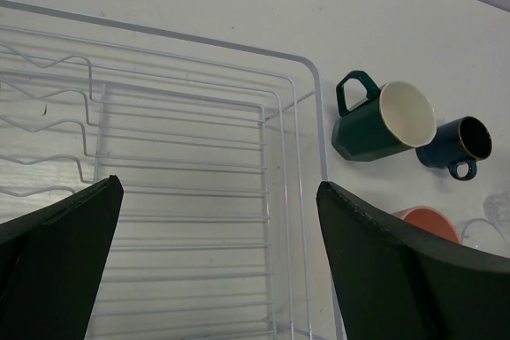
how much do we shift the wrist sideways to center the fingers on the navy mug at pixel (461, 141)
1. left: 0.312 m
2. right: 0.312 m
2

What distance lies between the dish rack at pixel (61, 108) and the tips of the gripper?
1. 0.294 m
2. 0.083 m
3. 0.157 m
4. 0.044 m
1

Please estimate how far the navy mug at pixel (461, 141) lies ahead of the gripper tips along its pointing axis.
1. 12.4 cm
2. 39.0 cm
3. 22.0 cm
3

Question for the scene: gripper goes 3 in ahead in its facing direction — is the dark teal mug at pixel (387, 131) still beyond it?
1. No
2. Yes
2

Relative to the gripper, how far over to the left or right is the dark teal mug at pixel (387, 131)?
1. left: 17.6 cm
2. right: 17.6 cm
2

